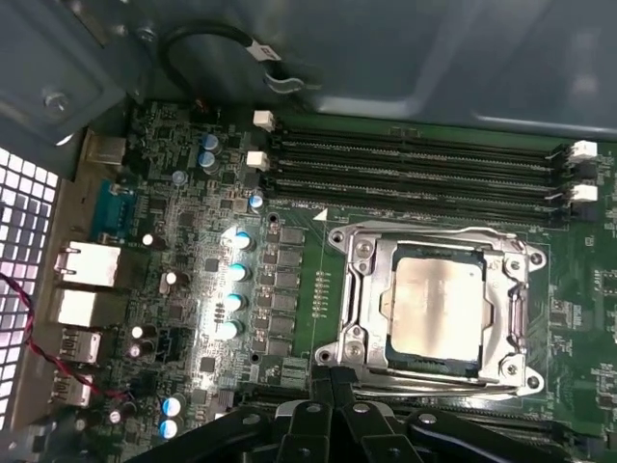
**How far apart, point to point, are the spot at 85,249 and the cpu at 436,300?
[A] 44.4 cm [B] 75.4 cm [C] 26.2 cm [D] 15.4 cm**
D

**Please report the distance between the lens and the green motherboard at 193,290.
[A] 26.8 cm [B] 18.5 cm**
B

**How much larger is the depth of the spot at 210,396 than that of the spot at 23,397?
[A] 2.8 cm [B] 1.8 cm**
A

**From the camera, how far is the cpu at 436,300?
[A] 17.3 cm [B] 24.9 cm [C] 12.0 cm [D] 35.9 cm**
A

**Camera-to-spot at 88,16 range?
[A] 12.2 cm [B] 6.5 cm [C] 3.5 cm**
A

